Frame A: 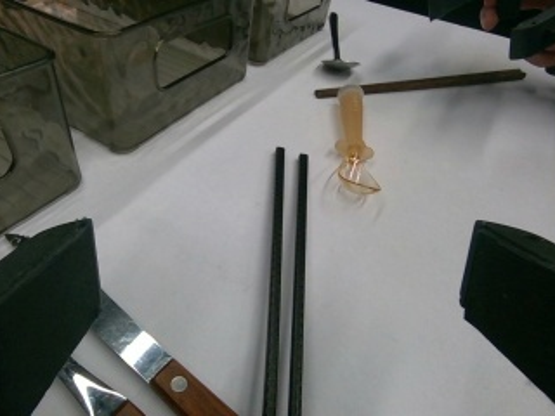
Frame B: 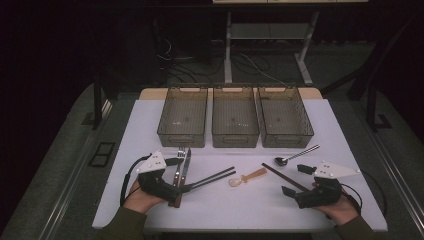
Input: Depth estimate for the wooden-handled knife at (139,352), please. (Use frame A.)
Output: approx. 0.148 m
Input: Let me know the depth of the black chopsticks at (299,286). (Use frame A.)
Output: approx. 0.184 m
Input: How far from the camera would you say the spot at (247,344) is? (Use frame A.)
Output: approx. 0.164 m
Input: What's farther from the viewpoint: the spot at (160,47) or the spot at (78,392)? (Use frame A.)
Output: the spot at (160,47)
